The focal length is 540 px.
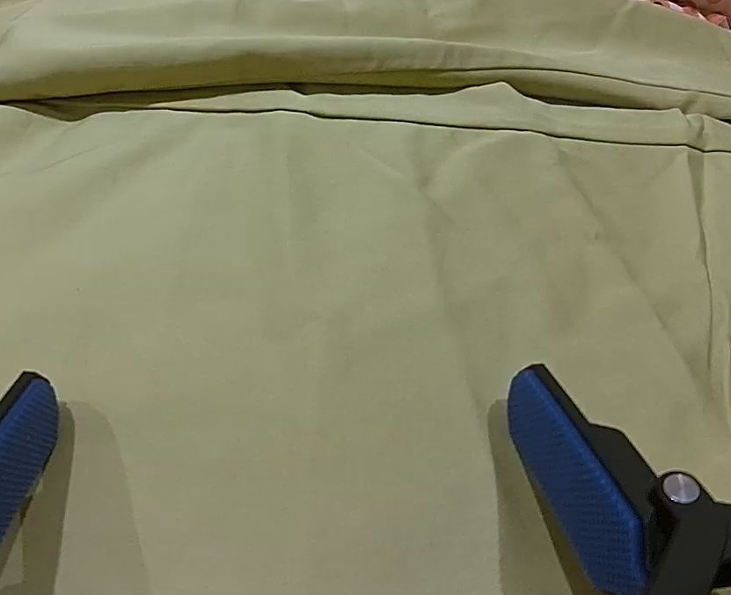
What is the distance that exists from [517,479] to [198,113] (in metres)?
0.17

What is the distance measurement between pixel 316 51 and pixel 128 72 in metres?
0.08

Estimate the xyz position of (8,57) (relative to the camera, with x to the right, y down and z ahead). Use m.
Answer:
(-0.147, -0.098, 0.172)

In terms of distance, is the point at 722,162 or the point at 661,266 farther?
the point at 722,162

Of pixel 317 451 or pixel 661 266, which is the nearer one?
pixel 317 451

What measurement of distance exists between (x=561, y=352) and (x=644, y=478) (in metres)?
0.06

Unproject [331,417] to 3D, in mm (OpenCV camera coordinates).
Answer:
(-7, 26, 115)

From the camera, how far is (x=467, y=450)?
11.3cm

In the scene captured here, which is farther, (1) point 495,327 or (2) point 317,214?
(2) point 317,214

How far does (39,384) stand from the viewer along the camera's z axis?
0.311ft

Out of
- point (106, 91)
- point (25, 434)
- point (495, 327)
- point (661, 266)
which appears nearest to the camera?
point (25, 434)

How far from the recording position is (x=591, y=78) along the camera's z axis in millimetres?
226

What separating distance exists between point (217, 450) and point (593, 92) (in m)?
0.22

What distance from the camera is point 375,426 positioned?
115mm

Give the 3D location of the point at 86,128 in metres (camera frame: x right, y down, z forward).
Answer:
(-0.105, -0.063, 0.178)

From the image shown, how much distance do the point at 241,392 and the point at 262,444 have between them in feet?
0.04

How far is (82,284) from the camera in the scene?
0.13 meters

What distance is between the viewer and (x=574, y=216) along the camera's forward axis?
16.6cm

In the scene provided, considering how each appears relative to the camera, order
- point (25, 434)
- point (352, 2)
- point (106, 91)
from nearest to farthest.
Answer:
1. point (25, 434)
2. point (106, 91)
3. point (352, 2)

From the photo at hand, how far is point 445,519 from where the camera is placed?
10.2 centimetres

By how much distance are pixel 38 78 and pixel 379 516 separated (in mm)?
199

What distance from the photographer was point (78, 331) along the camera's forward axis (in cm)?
12.0

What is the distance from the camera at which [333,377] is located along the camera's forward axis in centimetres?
12.1
